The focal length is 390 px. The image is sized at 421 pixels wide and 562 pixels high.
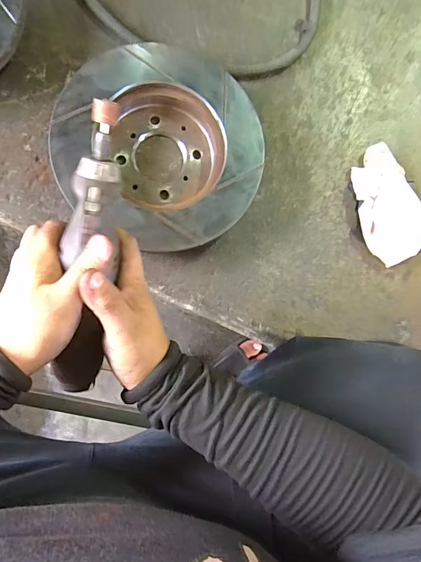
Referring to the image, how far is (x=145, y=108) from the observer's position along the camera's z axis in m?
0.508

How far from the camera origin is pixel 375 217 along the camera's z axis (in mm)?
548

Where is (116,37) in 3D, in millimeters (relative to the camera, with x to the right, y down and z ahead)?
(-130, -333, 527)

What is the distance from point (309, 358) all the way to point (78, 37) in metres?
0.504

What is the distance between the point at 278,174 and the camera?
54.8 centimetres

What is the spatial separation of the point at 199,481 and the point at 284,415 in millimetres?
111

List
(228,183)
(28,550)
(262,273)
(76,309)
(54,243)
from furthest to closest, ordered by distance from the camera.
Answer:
(262,273), (228,183), (54,243), (76,309), (28,550)

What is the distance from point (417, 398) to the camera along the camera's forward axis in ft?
1.109

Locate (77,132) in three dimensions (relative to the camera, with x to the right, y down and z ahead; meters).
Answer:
(-0.159, -0.178, 0.459)

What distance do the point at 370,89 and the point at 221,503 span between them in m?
0.582

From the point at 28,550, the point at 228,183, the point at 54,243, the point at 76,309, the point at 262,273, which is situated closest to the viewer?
the point at 28,550

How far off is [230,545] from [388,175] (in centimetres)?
49.5

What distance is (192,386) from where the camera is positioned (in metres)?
0.288

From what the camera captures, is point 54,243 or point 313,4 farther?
point 313,4

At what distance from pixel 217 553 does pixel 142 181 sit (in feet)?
1.370

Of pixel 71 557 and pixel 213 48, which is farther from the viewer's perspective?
pixel 213 48

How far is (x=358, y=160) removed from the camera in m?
0.565

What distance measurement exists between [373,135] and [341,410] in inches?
16.32

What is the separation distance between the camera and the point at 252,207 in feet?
1.763

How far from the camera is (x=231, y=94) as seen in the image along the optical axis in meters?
0.492

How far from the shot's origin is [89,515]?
0.217 meters

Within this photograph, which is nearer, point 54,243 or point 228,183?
point 54,243

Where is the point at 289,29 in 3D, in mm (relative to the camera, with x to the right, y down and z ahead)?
(112, -360, 559)
